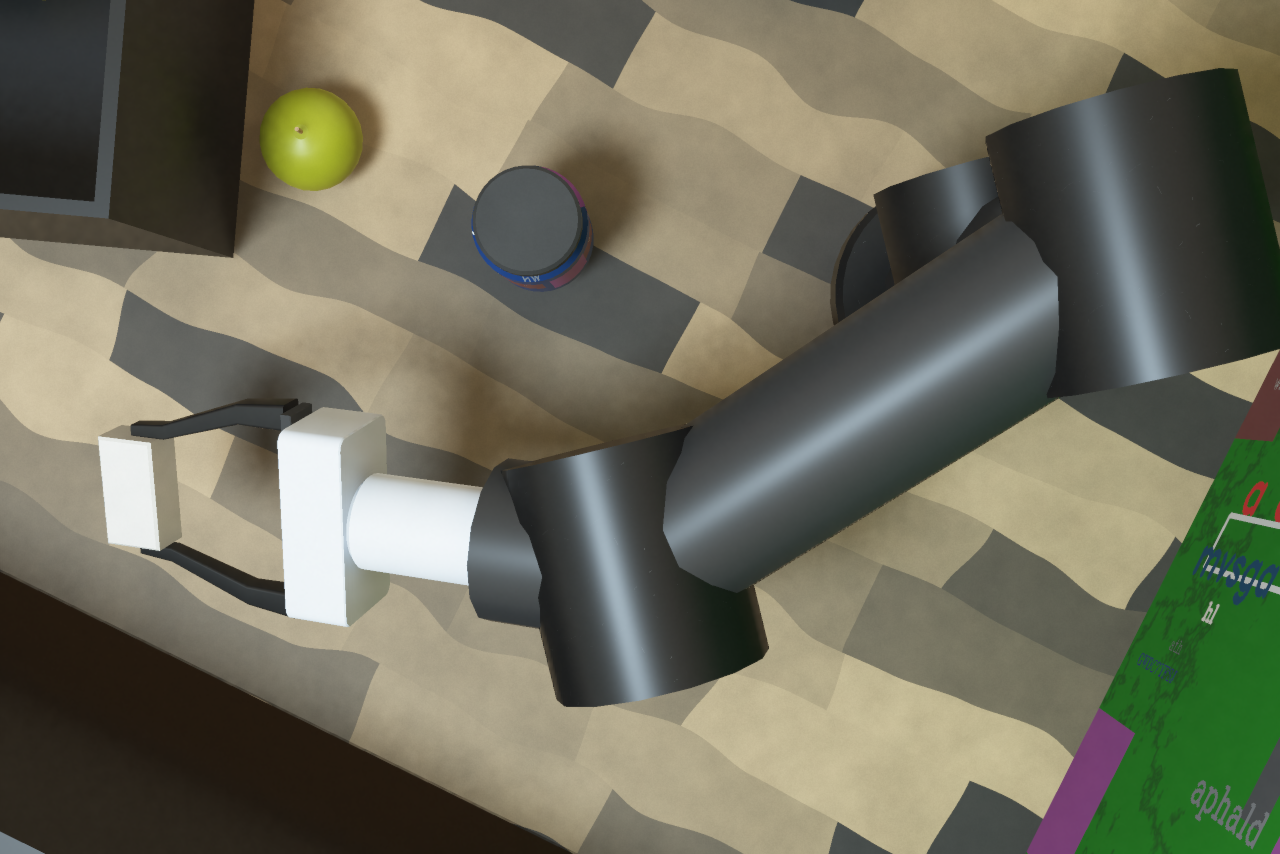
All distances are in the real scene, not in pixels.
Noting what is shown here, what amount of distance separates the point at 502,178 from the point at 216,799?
393 millimetres

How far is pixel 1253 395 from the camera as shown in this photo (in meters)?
0.96

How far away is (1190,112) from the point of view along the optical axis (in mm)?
605

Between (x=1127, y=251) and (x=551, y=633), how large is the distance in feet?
1.00

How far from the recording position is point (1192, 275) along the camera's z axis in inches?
23.82

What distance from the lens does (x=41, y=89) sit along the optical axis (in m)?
0.95

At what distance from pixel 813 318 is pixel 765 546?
0.29 meters

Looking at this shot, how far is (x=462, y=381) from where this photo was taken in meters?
0.96

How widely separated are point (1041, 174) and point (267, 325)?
51.6 centimetres

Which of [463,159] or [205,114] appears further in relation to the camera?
[463,159]

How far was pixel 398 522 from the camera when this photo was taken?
755 mm

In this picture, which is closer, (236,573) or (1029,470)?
(236,573)

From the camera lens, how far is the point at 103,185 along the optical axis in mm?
739

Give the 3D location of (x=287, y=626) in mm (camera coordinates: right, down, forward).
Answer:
(-219, 124, 964)

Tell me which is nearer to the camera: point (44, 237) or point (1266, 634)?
point (1266, 634)

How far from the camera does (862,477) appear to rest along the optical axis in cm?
67.4

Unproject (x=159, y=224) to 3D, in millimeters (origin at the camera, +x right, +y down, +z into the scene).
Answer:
(-252, -106, 814)
